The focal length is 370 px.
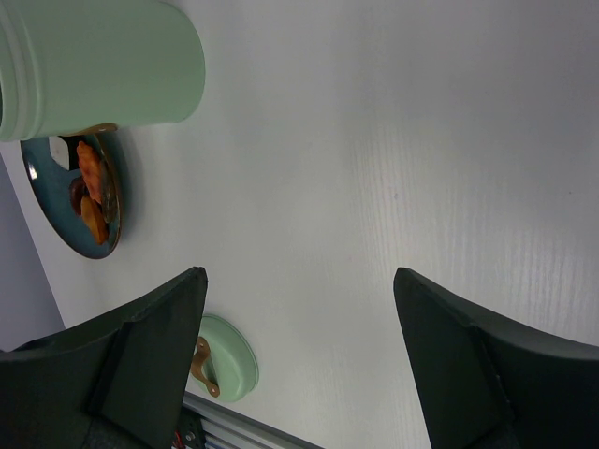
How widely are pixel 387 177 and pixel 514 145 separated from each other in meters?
0.082

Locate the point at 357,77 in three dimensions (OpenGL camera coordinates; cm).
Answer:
(3.8, 10.5, -25.3)

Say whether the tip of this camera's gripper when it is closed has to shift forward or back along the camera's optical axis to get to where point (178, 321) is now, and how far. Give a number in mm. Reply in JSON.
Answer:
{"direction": "back", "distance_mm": 33}

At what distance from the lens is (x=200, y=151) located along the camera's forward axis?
356 mm

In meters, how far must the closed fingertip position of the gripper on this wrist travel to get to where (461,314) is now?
0.070

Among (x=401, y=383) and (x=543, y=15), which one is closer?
(x=543, y=15)

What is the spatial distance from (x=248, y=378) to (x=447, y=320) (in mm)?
360

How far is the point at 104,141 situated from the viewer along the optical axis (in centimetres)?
43.6

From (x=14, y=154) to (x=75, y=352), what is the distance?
67.4cm

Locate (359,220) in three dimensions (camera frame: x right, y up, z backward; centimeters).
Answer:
(4.4, 0.6, -28.8)

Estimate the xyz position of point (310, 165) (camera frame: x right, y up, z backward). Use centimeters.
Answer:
(0.6, 5.1, -29.6)

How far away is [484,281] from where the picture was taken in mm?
252

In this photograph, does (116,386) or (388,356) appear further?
(388,356)

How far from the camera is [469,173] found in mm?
235

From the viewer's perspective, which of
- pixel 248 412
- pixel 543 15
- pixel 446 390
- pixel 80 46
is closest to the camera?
pixel 446 390

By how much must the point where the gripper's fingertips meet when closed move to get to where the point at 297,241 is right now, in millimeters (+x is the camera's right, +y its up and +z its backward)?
(-4, 8, -179)

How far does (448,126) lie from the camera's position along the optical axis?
23.3 cm

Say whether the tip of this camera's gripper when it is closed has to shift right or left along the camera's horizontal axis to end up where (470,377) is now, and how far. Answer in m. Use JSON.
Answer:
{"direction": "right", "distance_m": 0.040}

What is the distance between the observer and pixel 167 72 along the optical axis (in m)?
0.292

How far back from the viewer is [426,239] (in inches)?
10.41

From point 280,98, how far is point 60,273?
0.558m

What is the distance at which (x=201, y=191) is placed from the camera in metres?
0.373

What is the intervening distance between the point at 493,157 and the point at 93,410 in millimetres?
235

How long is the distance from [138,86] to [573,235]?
1.027ft

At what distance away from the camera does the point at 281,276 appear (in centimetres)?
35.2

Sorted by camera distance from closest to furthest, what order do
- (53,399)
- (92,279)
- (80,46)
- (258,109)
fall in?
(53,399), (80,46), (258,109), (92,279)

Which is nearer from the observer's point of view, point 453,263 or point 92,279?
point 453,263
